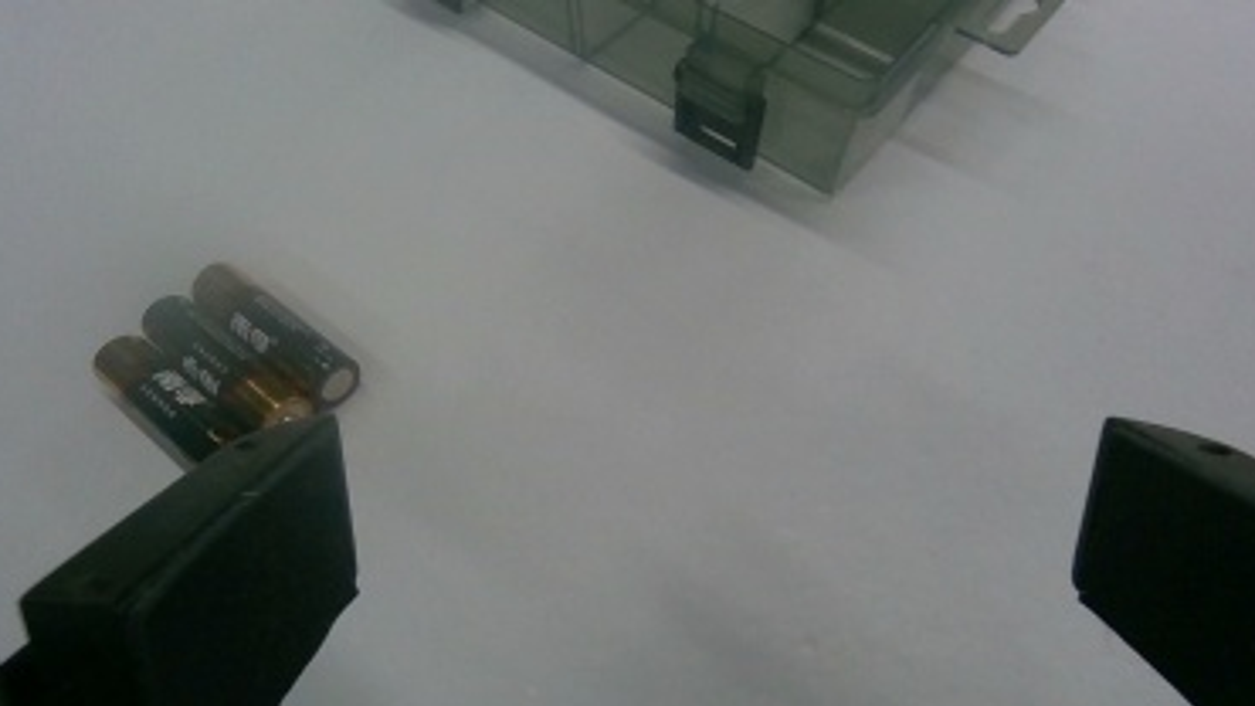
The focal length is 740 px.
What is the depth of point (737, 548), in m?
0.169
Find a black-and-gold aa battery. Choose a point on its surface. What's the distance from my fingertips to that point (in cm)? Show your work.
Where the fingertips would meet: pixel (698, 449), depth: about 11.2 cm
Black-and-gold aa battery: pixel (252, 317), depth: about 18.4 cm
Ahead = object depth - fingertip depth = 18.4 - 11.2 = 7.2 cm
Right of the fingertips: about -10.6 cm
Down from the fingertips: about -2.9 cm
Straight-line distance = sqrt(ahead^2 + right^2 + down^2) = sqrt(7.2^2 + (-10.6)^2 + (-2.9)^2) = 13.1 cm
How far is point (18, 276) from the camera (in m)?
0.207
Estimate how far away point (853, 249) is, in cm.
20.6
